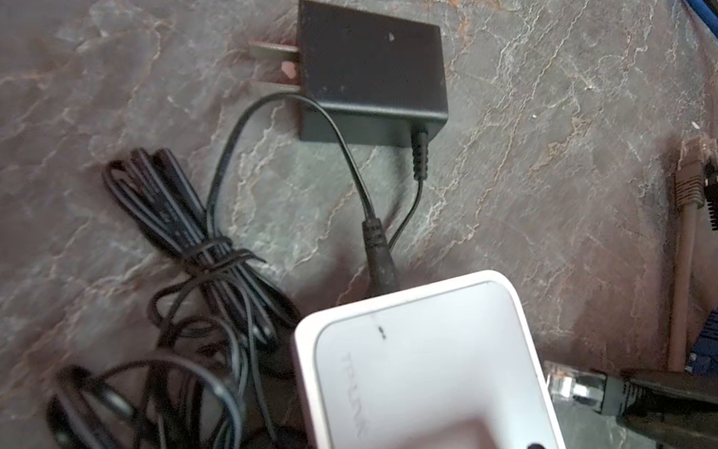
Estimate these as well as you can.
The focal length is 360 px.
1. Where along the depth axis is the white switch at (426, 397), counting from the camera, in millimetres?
93 mm
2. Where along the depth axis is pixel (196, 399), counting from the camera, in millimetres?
105 mm
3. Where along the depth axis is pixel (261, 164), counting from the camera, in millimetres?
135 mm
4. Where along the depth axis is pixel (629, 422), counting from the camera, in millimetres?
106 mm
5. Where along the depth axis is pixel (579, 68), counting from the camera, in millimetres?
188 mm
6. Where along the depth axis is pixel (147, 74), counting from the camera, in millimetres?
138 mm
